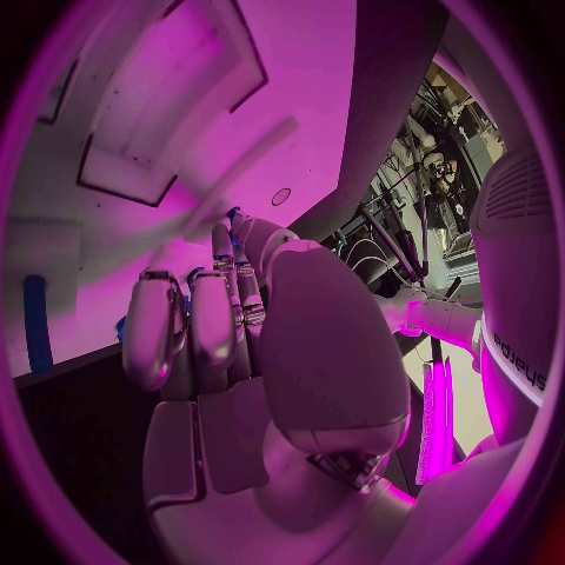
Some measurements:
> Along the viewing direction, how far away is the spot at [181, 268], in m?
0.151 metres
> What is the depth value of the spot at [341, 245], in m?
1.255 metres
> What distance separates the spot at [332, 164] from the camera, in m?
0.167 metres
